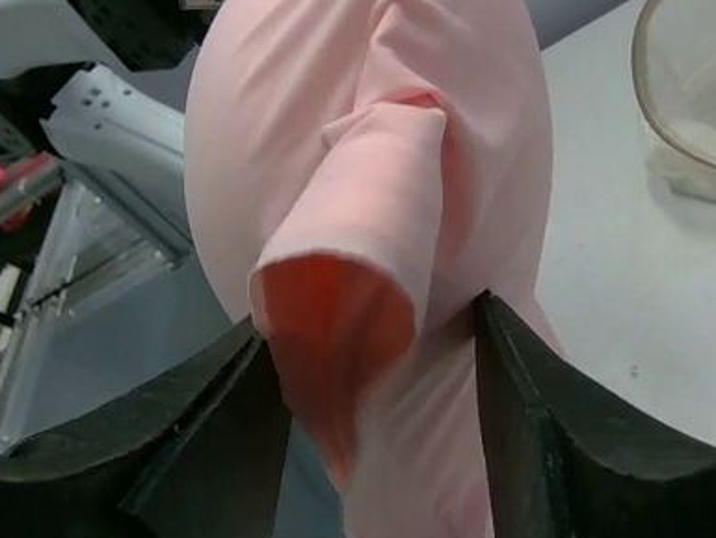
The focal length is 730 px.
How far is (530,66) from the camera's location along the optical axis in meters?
0.15

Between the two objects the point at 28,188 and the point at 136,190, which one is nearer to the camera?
the point at 136,190

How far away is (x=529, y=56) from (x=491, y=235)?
0.138 ft

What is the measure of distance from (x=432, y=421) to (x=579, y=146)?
51.0 centimetres

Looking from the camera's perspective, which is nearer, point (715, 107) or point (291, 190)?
point (291, 190)

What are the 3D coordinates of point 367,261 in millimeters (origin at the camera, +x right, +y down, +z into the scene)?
(2, -1, 109)

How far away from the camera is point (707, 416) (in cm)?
40.6

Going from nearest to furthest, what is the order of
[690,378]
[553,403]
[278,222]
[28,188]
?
[553,403], [278,222], [690,378], [28,188]

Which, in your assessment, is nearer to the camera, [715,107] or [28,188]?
[715,107]

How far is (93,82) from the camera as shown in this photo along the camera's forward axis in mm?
535

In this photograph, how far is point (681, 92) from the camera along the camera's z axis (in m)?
0.48

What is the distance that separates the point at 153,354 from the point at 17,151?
278mm

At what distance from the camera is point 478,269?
0.467ft

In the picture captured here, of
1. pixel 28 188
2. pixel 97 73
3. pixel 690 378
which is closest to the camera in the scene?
pixel 690 378

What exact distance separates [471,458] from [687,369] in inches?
12.96

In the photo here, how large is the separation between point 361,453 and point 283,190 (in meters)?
0.05

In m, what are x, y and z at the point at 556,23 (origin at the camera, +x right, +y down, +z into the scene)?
(0.210, -0.259, 0.743)

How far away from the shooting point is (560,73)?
68.2 centimetres

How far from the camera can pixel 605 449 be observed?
7.3cm

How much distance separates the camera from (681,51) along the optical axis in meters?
0.47

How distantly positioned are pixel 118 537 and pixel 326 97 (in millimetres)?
91

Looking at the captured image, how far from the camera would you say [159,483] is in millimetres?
68

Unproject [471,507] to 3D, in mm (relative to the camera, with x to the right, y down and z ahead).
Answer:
(24, 49, 154)
